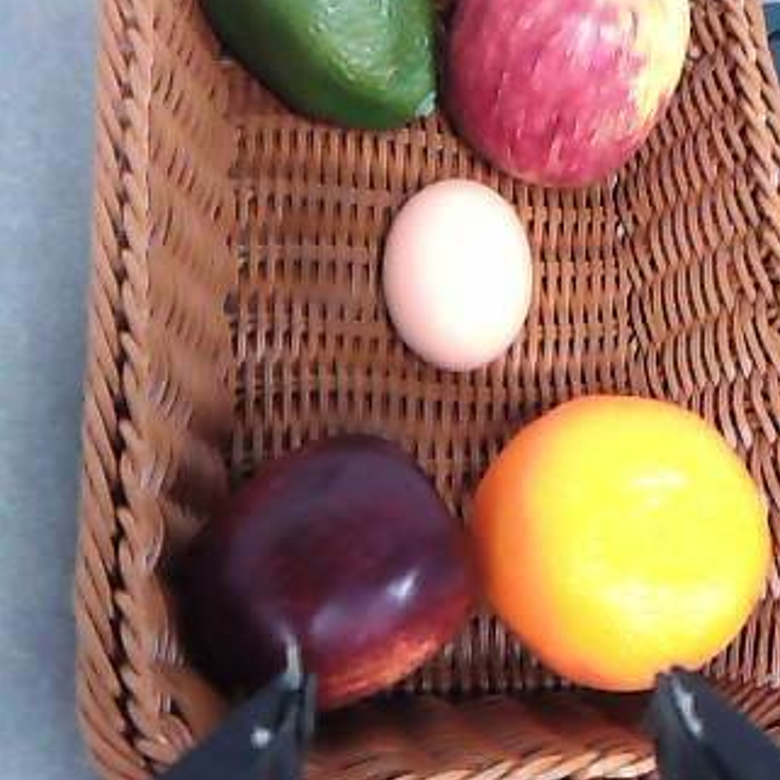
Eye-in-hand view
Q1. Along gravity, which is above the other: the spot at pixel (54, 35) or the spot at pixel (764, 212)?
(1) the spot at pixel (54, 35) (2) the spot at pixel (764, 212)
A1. (2)

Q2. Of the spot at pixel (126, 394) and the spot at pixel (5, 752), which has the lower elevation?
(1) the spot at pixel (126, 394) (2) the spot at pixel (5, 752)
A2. (2)

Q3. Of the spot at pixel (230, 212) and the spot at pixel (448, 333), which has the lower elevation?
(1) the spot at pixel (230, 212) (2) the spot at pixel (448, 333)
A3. (1)

